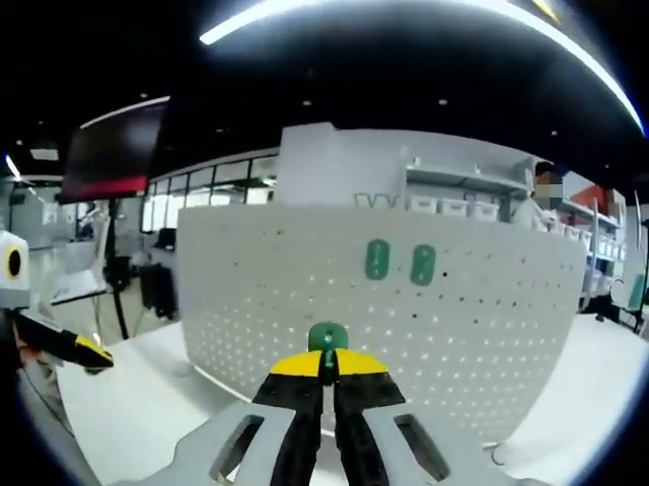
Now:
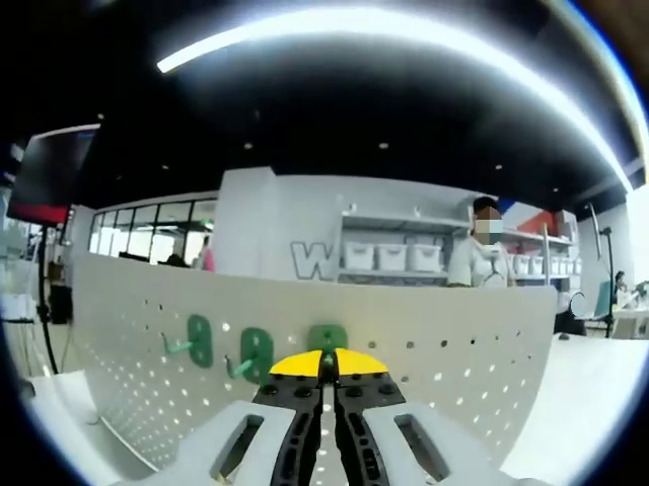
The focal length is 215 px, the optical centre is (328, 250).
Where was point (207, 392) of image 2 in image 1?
[374, 299]
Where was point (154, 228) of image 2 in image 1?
[211, 189]
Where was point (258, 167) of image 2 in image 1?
[317, 123]
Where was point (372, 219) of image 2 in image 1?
[435, 174]
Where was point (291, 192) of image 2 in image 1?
[353, 146]
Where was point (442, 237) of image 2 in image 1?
[500, 197]
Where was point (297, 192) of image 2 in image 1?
[359, 146]
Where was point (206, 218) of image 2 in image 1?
[265, 174]
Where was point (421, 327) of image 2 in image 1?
[512, 247]
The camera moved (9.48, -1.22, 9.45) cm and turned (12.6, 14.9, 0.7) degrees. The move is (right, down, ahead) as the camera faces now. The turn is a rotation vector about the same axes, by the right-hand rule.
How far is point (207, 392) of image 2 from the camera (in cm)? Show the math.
Same point in image 1: (374, 299)
Lens distortion: too large to triangulate
Depth ≈ 13.0 cm
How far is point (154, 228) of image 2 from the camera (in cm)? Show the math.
Same point in image 1: (211, 189)
Lens distortion: too large to triangulate
Depth ≈ 341.5 cm
